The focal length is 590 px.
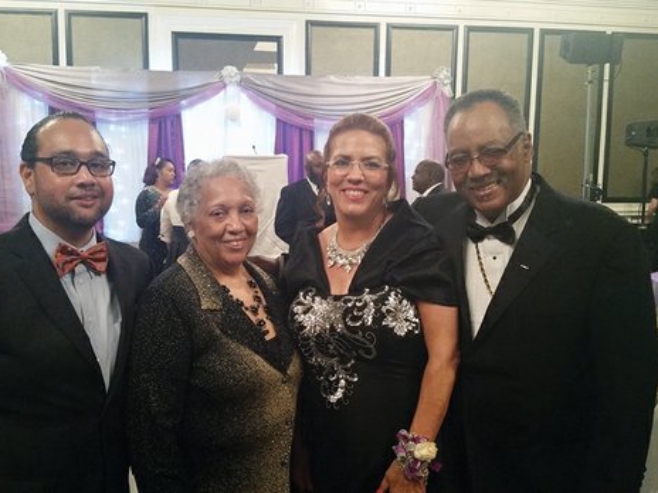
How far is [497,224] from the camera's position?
1.50m

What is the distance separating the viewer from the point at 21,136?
660 centimetres

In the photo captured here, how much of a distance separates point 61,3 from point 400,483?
24.4 ft

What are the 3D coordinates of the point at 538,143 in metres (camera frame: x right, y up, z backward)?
(2.90, 1.42, -8.22)

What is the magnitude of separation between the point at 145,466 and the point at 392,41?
7.28 meters

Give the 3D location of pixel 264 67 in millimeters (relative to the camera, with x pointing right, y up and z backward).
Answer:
(-843, 2340, -7631)

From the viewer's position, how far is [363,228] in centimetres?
165

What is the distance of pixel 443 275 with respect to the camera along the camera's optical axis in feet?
4.94

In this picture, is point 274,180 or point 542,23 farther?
point 542,23

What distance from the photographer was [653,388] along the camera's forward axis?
140 centimetres

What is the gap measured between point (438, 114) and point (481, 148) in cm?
623

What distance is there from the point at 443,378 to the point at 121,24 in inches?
280

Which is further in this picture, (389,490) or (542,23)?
(542,23)

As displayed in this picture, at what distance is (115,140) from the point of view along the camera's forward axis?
6824mm

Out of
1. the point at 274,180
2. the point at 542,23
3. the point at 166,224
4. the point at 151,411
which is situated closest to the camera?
the point at 151,411

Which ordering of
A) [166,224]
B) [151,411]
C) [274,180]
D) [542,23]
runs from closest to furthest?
1. [151,411]
2. [166,224]
3. [274,180]
4. [542,23]

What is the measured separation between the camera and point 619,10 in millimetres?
8183

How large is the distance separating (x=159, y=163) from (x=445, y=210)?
4.55m

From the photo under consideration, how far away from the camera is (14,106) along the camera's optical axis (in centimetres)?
649

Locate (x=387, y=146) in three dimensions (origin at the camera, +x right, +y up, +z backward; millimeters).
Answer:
(160, 273, -1606)

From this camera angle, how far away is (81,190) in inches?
55.7

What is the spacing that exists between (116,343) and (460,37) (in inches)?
294

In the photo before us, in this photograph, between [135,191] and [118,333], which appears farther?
[135,191]
